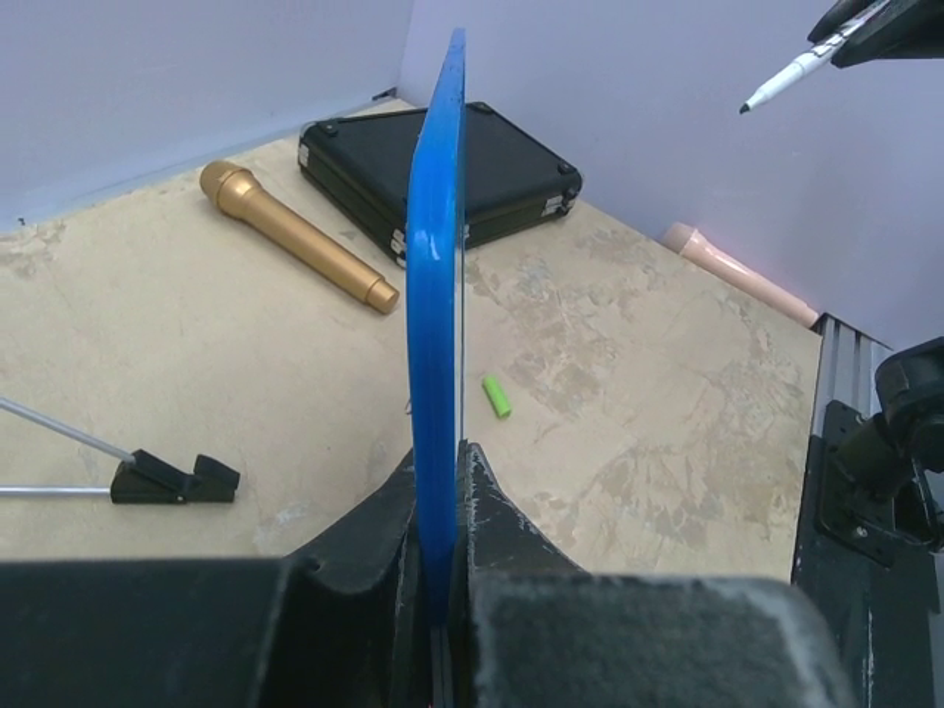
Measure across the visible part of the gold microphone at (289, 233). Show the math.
Physical size ≈ 23.4 cm
Edges: (205, 167), (389, 312)
Size in the image = √((389 - 205)² + (312 - 167)²) = 234 px
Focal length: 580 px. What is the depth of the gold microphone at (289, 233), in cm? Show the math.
Distance from the camera = focal length × physical size / size in the image = 580 × 23.4 / 234 = 58.0 cm
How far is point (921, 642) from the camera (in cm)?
45.7
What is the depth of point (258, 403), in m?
0.439
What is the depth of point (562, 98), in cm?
81.6
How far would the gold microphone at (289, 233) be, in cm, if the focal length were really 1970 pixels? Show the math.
Distance from the camera = focal length × physical size / size in the image = 1970 × 23.4 / 234 = 197.0 cm
